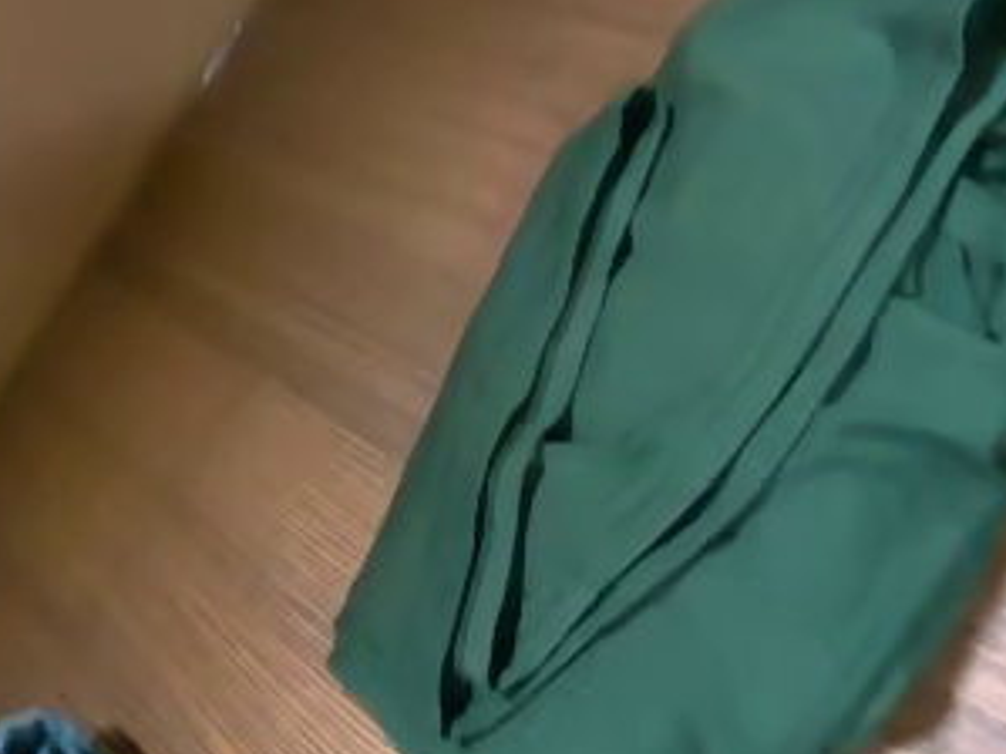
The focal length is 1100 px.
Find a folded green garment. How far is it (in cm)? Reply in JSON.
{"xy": [762, 405], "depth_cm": 22.7}
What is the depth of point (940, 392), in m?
0.221
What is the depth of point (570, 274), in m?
0.268
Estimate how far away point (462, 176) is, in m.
0.346
